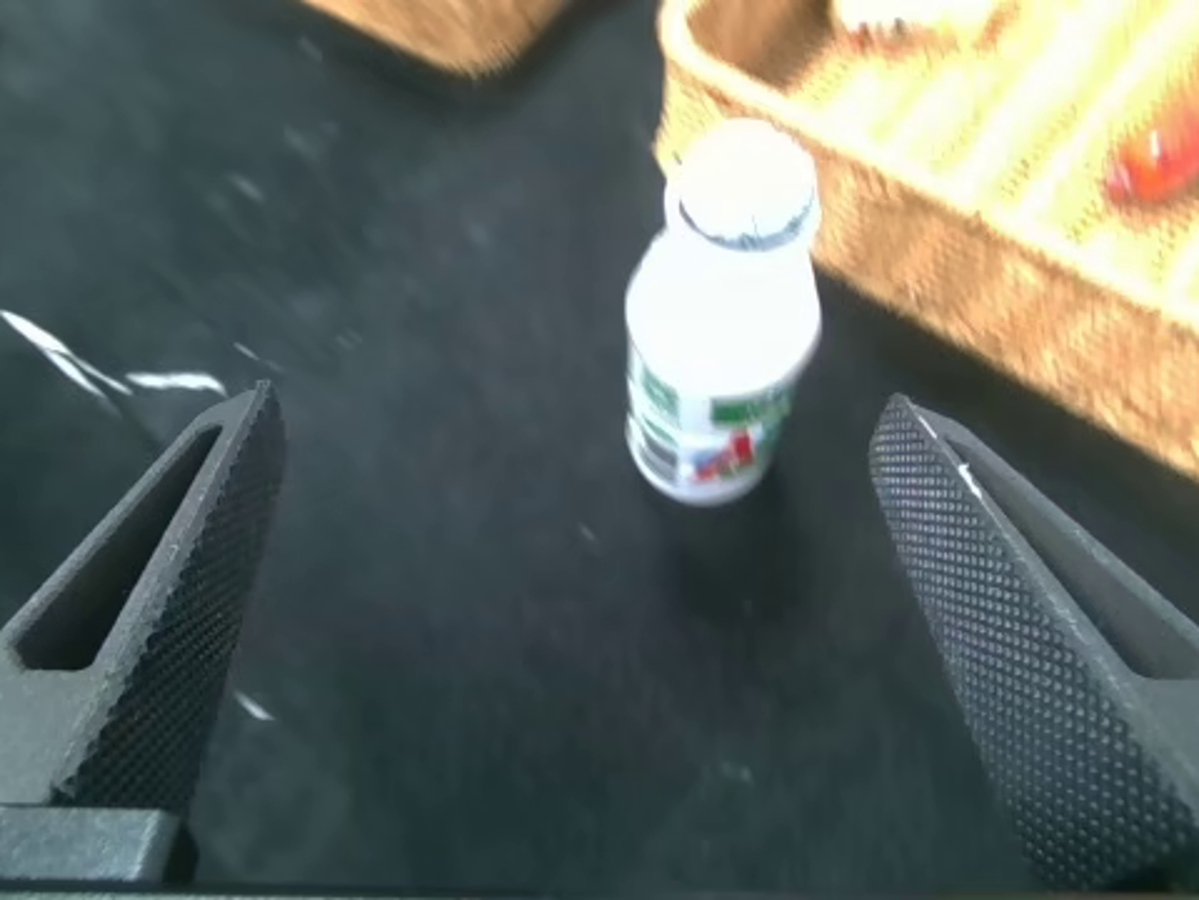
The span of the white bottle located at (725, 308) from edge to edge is 49mm.
